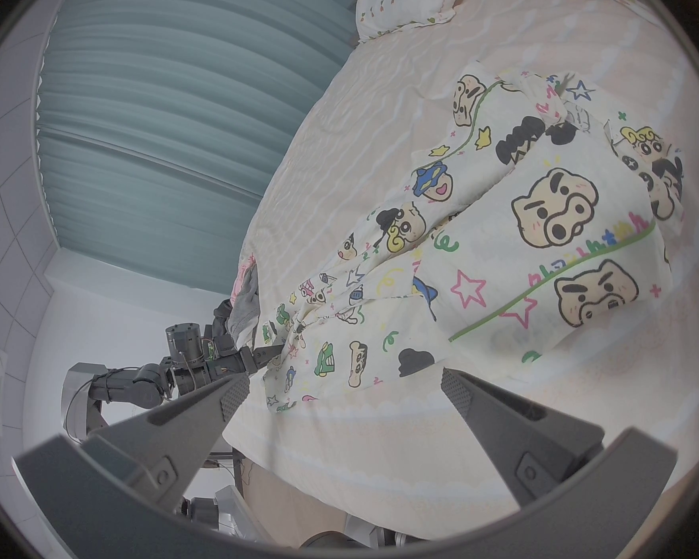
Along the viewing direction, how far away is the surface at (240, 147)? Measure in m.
~1.226m
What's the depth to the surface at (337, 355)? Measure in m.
~0.242m
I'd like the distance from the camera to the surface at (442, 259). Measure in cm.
~13.7cm
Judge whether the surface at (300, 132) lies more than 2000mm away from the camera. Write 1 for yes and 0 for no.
0
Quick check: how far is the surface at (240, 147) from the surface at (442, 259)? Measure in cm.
~168.4cm
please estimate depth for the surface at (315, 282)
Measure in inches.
~12.8in
